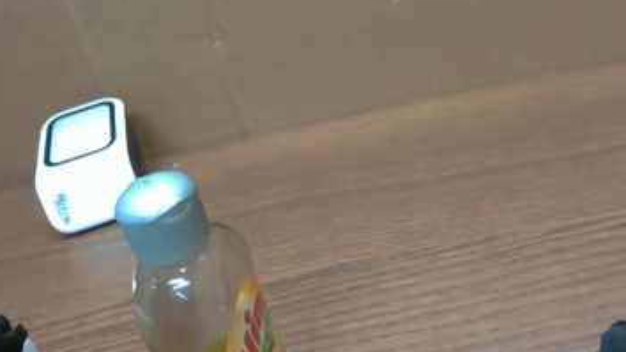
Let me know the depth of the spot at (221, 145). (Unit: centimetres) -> about 66 centimetres
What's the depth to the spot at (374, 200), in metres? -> about 0.47 metres
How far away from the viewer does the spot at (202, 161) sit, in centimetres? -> about 64 centimetres
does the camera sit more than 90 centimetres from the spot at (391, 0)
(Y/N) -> N
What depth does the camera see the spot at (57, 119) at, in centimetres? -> about 60 centimetres
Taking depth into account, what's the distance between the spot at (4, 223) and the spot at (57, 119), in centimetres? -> about 13 centimetres
